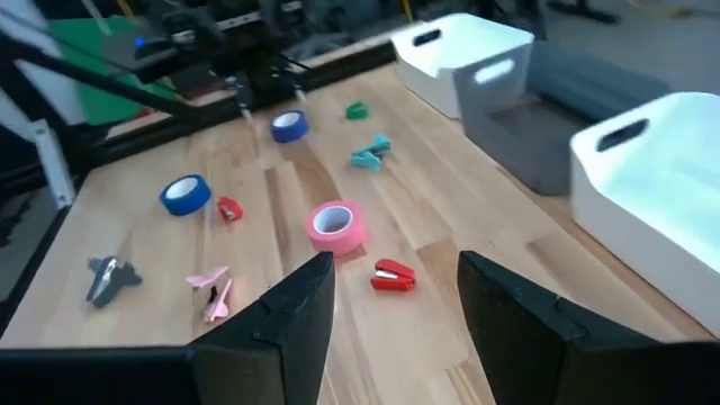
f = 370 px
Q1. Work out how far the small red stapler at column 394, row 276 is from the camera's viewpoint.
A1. Around 0.326 m

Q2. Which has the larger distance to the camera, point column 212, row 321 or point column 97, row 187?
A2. Point column 97, row 187

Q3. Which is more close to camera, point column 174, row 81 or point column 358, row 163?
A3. Point column 358, row 163

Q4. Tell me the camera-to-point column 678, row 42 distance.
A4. Around 2.239 m

